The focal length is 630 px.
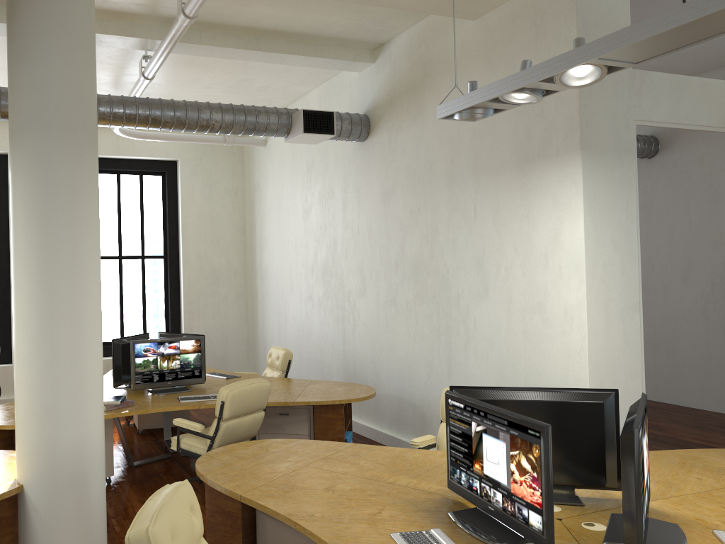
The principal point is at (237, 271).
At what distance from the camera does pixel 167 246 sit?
35.7ft

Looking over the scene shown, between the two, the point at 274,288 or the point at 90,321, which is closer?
the point at 90,321

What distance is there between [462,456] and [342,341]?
16.0 ft

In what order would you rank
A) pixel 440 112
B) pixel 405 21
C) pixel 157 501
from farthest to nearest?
pixel 405 21 > pixel 440 112 > pixel 157 501

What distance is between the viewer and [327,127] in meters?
6.82

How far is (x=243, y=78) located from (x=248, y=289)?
4.07 meters

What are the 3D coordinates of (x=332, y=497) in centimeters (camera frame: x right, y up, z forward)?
(50, -118, 328)

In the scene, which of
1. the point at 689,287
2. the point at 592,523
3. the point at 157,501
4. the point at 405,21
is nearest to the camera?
the point at 157,501

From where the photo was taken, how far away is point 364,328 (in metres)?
7.43

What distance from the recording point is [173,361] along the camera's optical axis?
6.54 m

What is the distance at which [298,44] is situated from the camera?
679cm

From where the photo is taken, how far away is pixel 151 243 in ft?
61.8

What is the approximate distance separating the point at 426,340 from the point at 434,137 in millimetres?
2009

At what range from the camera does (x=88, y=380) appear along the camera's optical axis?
12.0 ft

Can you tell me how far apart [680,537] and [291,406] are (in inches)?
147

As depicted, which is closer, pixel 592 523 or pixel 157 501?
pixel 157 501

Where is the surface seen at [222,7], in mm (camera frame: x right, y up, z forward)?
(-135, 2479, 5885)

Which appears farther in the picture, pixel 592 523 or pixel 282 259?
pixel 282 259

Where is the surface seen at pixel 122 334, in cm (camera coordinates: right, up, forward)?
(-193, -106, 1062)

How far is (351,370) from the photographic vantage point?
7724 mm

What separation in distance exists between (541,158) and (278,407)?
3.23 metres

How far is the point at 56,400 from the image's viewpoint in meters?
3.56

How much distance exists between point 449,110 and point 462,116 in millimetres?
90
